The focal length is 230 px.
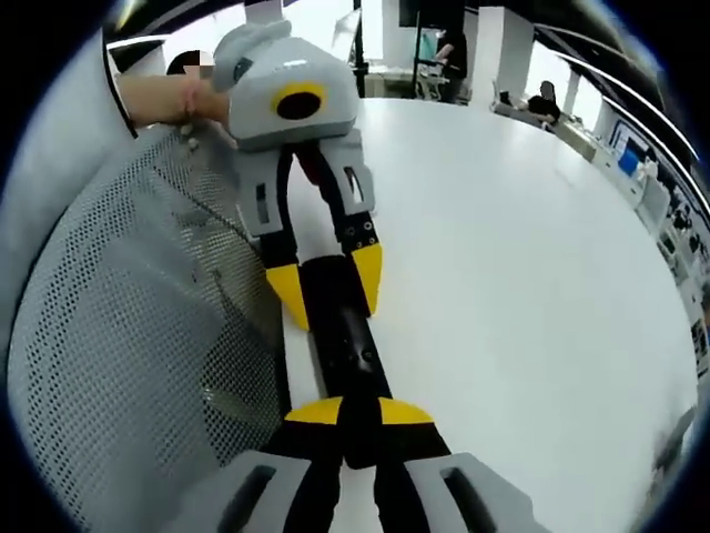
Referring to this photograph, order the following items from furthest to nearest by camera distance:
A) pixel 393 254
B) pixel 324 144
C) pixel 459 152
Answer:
pixel 459 152, pixel 393 254, pixel 324 144

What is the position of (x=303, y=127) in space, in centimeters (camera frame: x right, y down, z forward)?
(-2.8, -8.5, 10.3)

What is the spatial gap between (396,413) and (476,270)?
154mm

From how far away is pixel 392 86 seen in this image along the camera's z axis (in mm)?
1777

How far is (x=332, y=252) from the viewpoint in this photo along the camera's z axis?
0.664 ft

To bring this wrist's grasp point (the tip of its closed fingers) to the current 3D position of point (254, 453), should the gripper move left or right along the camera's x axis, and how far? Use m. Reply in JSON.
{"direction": "left", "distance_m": 0.041}

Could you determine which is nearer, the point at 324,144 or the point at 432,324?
the point at 324,144

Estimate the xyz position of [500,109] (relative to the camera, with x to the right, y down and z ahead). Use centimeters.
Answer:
(170.4, -206.8, 176.4)

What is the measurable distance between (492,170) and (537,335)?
278 mm

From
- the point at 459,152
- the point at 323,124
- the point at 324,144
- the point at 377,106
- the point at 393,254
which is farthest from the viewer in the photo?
the point at 377,106

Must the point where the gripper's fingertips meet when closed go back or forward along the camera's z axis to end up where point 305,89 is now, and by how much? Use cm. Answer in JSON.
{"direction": "back", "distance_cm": 4.7}

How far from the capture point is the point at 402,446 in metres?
0.062

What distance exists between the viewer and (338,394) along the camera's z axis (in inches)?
5.00

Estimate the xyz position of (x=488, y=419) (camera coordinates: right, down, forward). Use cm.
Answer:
(9.1, 9.2, 12.3)

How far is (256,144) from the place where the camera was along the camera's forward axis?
111 millimetres

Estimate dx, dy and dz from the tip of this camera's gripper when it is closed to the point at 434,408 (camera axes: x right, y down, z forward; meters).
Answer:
(0.039, 0.024, 0.004)

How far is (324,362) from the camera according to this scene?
140 millimetres

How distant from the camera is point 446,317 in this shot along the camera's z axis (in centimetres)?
16.7

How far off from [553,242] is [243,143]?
1.079 feet

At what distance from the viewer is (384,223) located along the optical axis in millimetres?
222

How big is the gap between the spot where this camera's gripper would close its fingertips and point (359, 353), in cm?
2.0

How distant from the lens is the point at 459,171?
0.287 metres

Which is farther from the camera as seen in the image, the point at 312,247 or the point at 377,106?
the point at 377,106

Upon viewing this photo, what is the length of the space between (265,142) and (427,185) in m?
0.208

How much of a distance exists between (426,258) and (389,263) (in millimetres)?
34

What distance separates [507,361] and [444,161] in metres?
0.292
